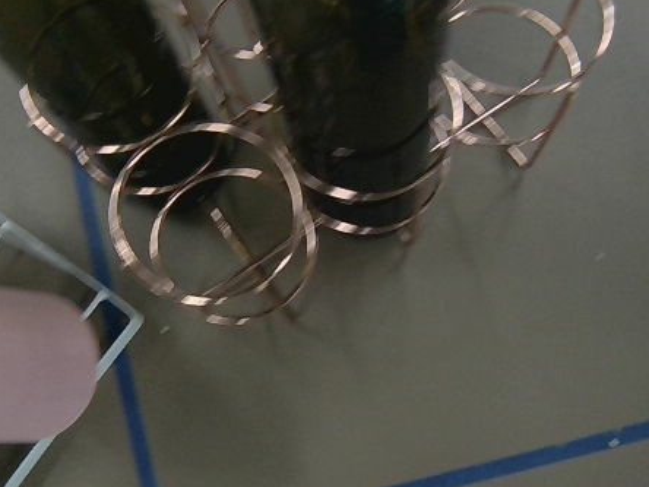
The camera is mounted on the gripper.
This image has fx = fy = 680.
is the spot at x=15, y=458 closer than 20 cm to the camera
no
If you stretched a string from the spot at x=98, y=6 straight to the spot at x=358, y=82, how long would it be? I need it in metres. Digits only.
0.105
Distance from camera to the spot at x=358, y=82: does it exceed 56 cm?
no
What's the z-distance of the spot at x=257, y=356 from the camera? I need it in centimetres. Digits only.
40.5
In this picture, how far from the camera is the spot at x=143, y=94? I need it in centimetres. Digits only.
30.9
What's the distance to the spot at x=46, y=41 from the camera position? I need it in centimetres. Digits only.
25.9
